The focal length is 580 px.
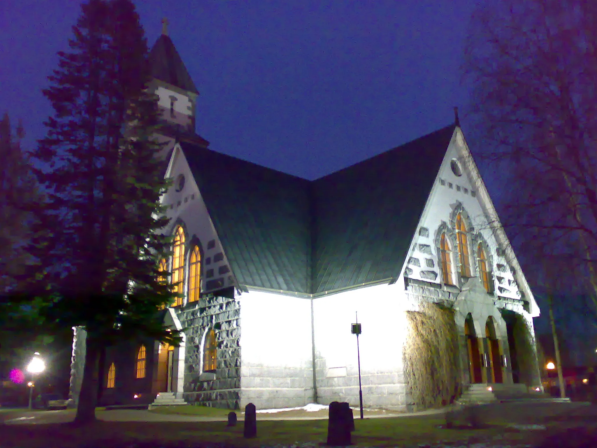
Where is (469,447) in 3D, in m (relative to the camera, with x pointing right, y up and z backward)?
(2.80, -3.64, -9.40)

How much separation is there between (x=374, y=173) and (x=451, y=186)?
11.8 feet

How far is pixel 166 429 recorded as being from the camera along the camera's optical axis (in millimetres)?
13406

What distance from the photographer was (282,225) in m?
24.7

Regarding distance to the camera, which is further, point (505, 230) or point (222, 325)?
point (222, 325)

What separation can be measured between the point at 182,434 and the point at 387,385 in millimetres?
9144

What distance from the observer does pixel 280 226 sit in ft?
80.4

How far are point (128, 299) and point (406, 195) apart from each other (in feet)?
37.7

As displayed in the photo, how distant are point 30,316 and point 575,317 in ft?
68.9

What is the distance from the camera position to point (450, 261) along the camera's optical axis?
75.6ft

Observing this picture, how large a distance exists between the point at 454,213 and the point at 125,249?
13042mm

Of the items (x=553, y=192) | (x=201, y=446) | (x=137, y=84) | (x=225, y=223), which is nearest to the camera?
(x=201, y=446)

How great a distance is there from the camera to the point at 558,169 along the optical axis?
13.5 meters

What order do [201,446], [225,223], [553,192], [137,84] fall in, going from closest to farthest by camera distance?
[201,446] → [553,192] → [137,84] → [225,223]

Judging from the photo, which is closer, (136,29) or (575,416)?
(575,416)

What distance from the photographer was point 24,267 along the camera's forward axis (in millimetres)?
16438

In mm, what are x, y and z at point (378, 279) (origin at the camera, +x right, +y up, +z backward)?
(2812, -1962, -20234)

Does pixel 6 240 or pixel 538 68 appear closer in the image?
pixel 538 68

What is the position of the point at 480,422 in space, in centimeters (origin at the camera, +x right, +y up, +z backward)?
(399, -434, -1260)

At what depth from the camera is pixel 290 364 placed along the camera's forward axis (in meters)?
21.2

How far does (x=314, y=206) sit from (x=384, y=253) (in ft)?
22.4

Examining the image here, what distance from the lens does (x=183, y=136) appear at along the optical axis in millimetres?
37938

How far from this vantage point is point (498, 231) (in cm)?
2562
